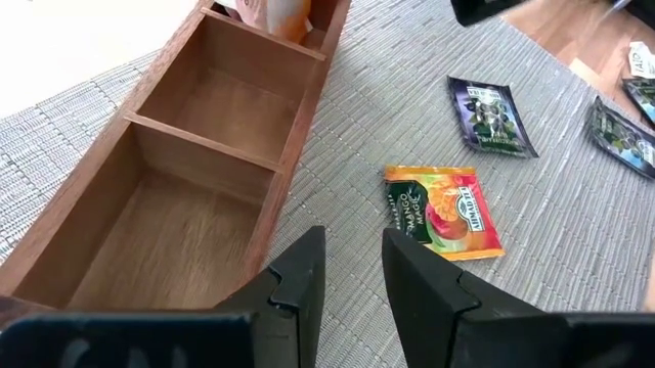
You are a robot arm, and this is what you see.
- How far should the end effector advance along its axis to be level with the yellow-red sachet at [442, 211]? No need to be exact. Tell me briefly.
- Approximately 10 centimetres.
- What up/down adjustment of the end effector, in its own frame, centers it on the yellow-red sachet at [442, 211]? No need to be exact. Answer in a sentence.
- Move the gripper 3 centimetres down.
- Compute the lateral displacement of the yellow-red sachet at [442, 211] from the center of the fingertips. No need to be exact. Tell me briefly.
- Estimate: 6 centimetres to the right.
